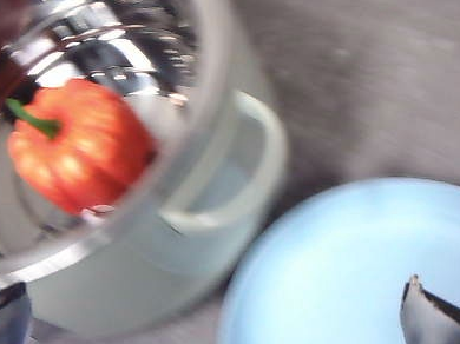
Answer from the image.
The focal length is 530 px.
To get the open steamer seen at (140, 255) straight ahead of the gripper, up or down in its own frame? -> down
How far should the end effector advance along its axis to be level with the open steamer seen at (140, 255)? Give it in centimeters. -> 10.9 centimeters
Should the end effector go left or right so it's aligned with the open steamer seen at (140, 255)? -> left
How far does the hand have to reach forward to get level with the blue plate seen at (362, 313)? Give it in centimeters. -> 14.8 centimeters
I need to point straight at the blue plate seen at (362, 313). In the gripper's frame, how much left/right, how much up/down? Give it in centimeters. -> right: 8.5 centimeters, down: 10.5 centimeters
